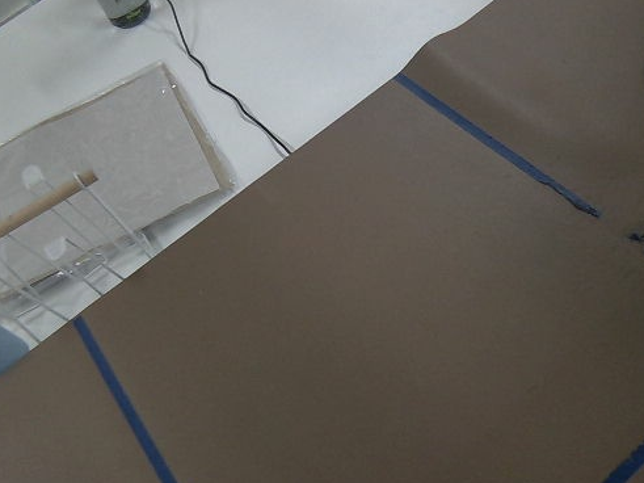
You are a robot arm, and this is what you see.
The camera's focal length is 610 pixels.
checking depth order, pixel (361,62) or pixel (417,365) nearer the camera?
Pixel (417,365).
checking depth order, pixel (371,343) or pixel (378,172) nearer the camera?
Pixel (371,343).
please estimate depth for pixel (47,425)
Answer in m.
0.526 m.
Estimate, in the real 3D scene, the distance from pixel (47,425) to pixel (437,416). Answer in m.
0.332 m.
